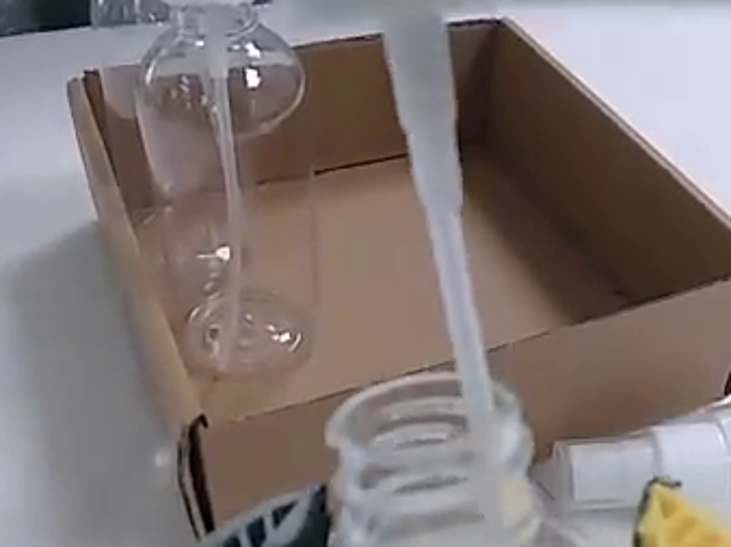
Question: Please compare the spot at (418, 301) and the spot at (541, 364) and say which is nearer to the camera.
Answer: The spot at (541, 364).

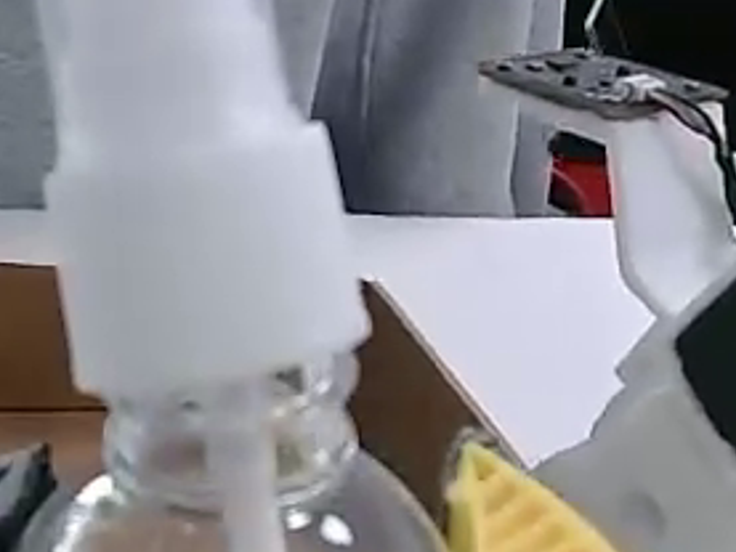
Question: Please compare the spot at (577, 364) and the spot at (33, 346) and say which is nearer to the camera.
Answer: The spot at (33, 346).

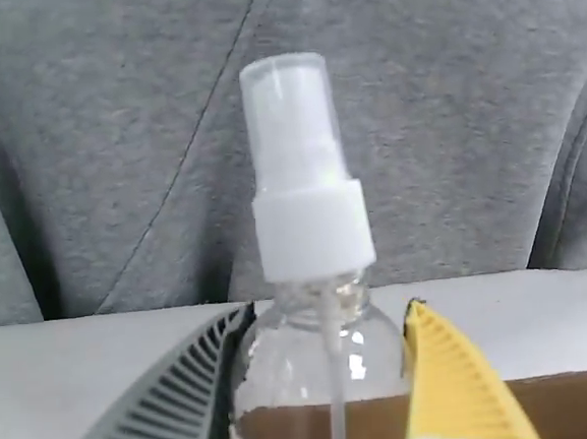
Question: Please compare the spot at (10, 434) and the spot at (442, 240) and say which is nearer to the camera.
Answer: The spot at (10, 434).

